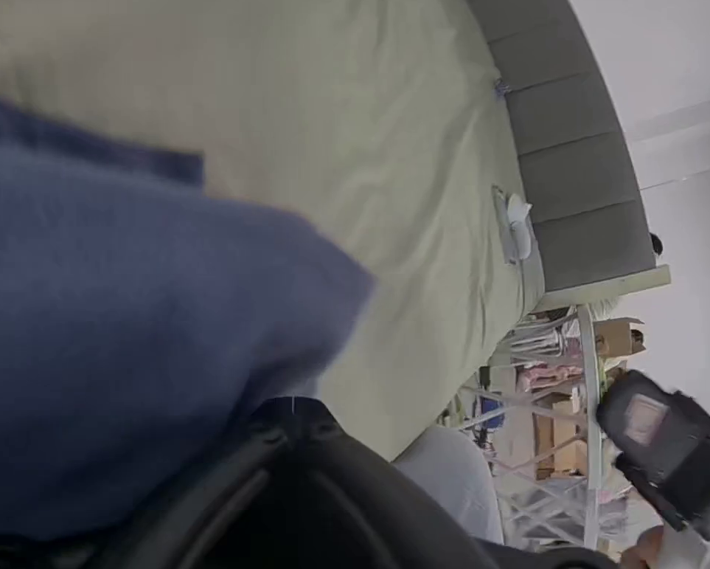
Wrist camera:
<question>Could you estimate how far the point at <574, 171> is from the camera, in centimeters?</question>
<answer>Roughly 87.4 cm.</answer>
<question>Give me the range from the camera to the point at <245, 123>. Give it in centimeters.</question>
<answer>Roughly 16.6 cm.</answer>
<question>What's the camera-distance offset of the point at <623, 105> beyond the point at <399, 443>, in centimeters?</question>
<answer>Roughly 134.1 cm.</answer>
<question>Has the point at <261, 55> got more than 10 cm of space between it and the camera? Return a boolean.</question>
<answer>True</answer>
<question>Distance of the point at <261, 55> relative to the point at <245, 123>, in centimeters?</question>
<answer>Roughly 4.5 cm.</answer>
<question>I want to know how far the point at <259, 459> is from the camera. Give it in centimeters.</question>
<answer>Roughly 8.6 cm.</answer>
